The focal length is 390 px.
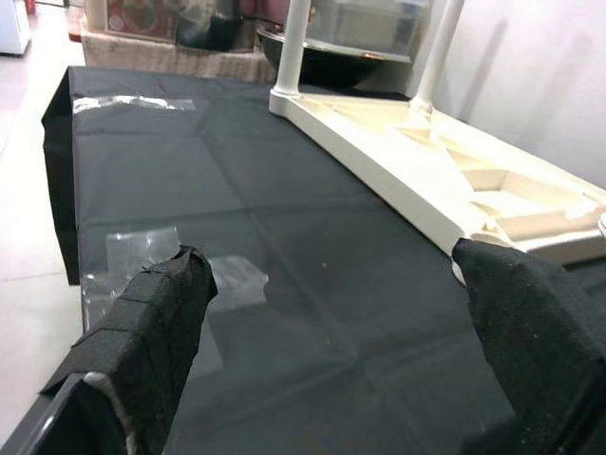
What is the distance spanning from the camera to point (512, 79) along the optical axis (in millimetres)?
837

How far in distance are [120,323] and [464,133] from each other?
79.2 cm

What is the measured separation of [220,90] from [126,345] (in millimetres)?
764

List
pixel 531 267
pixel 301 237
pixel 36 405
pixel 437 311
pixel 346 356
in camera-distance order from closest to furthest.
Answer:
pixel 36 405 < pixel 531 267 < pixel 346 356 < pixel 437 311 < pixel 301 237

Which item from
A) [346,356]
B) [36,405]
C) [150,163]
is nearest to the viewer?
[36,405]

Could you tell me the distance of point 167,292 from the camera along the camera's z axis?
0.076 metres

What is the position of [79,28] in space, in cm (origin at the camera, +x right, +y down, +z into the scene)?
(-60.1, -53.6, 103.8)

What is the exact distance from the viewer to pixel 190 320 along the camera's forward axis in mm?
86

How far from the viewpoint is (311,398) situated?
218 mm

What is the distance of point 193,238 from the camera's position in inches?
12.86

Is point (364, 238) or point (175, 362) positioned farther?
point (364, 238)

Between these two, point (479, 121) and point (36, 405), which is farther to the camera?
point (479, 121)

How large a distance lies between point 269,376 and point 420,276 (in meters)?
0.178

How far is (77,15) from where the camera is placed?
1170 mm

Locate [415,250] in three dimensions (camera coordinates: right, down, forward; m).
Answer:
(0.112, 0.023, 0.386)

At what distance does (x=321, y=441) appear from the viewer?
19.7 centimetres

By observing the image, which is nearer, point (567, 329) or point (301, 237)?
point (567, 329)

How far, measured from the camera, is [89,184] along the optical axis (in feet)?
1.209

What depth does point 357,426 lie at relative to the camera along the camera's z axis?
208 millimetres

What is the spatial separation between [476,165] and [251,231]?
1.321 ft

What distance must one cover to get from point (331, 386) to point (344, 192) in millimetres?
280

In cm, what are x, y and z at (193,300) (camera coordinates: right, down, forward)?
(-2.5, 1.7, 8.9)

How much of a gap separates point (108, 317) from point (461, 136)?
783 millimetres
